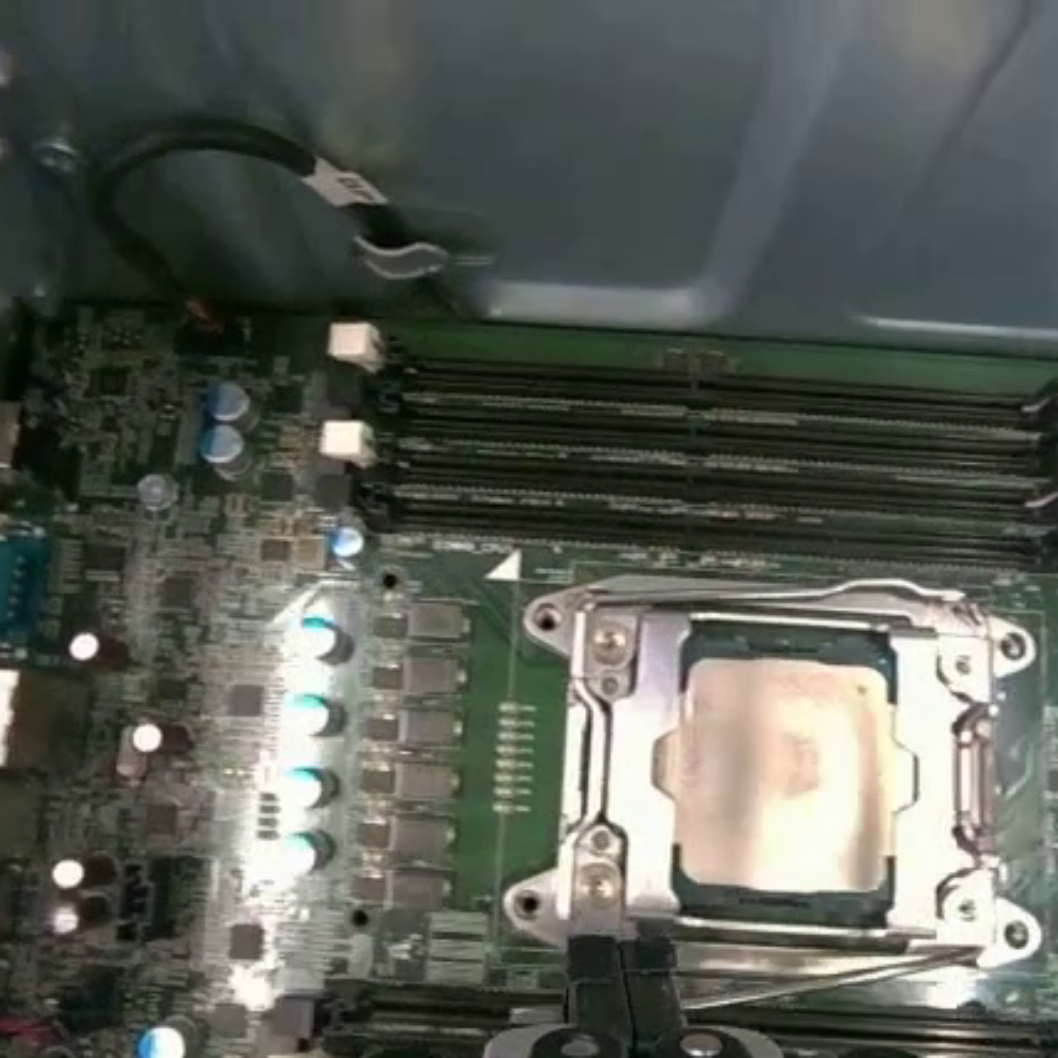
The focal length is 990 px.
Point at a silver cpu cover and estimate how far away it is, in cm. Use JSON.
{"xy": [812, 777], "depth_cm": 18.5}
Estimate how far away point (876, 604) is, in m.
0.196
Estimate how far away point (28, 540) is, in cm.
19.6
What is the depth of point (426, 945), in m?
0.187
